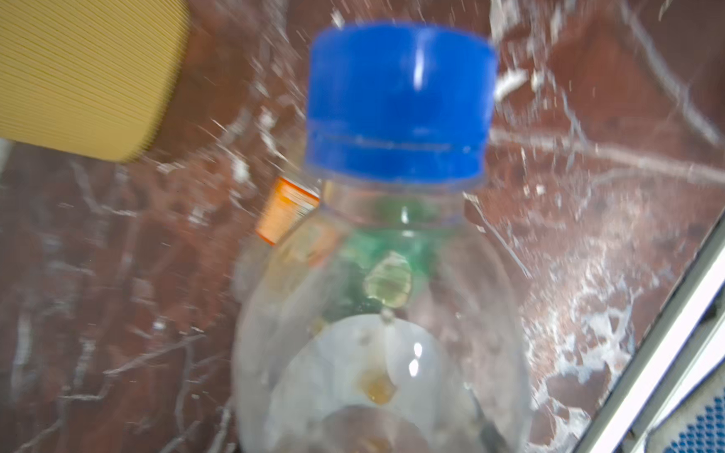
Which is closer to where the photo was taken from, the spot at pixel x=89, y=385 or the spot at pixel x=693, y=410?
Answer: the spot at pixel x=693, y=410
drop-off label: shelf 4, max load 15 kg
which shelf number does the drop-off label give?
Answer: the label says shelf 4.
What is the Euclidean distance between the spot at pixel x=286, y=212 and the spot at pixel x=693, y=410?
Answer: ~27.0 centimeters
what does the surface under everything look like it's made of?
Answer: it looks like reddish-brown marble with pale veins.
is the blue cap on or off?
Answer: the blue cap is on.
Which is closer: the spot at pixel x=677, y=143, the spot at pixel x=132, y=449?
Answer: the spot at pixel x=677, y=143
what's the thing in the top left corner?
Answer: a yellow ridged object with a rounded corner
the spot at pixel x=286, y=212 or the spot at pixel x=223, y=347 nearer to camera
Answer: the spot at pixel x=286, y=212
